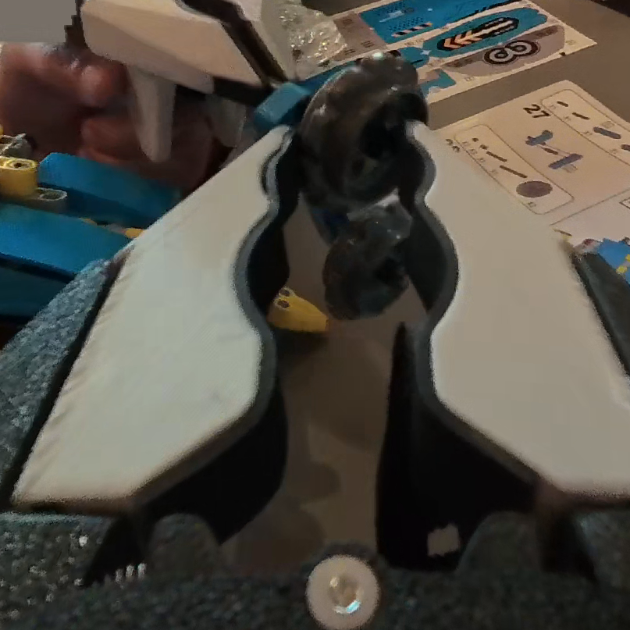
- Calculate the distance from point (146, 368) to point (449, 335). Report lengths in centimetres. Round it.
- 4 cm
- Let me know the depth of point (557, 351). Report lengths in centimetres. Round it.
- 8 cm
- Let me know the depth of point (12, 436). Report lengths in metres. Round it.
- 0.07 m
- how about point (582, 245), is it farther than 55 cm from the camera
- nope
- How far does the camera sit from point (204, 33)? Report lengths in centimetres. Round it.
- 16 cm
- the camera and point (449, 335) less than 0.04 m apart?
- nope
